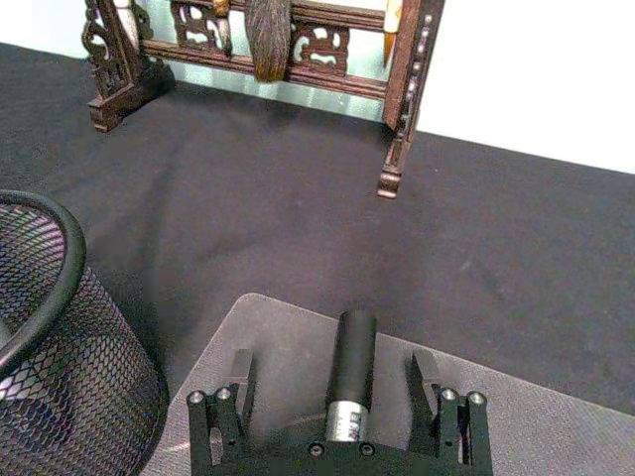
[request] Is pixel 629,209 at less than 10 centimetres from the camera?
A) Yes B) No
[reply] B
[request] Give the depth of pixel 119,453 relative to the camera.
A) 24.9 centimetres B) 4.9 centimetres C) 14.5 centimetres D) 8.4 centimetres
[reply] C
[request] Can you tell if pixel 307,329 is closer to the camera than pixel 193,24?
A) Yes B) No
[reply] A
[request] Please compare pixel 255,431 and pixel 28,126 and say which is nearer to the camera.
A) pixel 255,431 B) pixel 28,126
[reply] A
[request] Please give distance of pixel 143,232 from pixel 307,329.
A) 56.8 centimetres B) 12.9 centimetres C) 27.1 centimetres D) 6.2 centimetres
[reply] B
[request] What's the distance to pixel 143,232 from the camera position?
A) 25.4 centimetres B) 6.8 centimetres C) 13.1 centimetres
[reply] A
